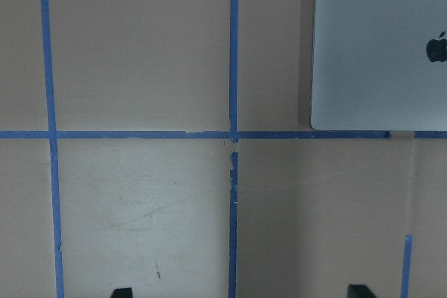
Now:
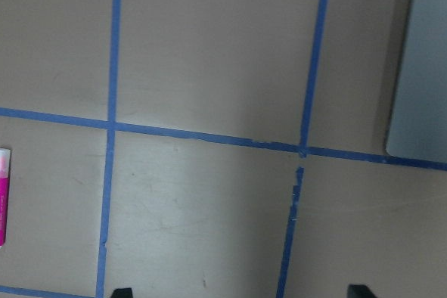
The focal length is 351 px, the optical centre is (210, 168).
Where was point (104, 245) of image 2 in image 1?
[59, 249]
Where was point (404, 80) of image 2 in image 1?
[315, 60]
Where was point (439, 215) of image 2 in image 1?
[372, 183]
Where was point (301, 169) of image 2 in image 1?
[235, 154]
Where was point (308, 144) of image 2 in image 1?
[238, 129]
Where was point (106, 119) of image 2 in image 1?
[47, 129]
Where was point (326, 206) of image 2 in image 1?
[263, 186]
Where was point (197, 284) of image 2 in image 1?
[152, 276]
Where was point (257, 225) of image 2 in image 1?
[201, 212]
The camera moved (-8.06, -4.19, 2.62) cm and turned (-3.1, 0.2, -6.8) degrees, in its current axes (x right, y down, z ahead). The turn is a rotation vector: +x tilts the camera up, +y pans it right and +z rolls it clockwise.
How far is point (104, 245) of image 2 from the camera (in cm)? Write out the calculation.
Match in image 1: (59, 249)
Lens distortion: small
Corrected for the turn = (59, 249) rotated by (3.1, -0.2, 6.8) degrees = (52, 211)
Disparity in x = 52 - 104 = -52 px
Pixels from centre = 52 - 210 = -158 px
Depth = (focal length * move right - pixels from centre * move ahead) / disparity = (351 * (-8.06) - (-158) * 2.62) / (-52) = (-2829.06 - (-413.96)) / (-52) = -2415.1 / (-52) = 46.4 cm
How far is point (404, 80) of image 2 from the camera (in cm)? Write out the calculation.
Match in image 1: (315, 60)
Lens distortion: small
Corrected for the turn = (315, 60) rotated by (3.1, -0.2, 6.8) degrees = (329, 52)
Disparity in x = 329 - 404 = -75 px
Pixels from centre = 329 - 210 = 119 px
Depth = (focal length * move right - pixels from centre * move ahead) / disparity = (351 * (-8.06) - 119 * 2.62) / (-75) = (-2829.06 - 311.78) / (-75) = -3140.84 / (-75) = 41.9 cm
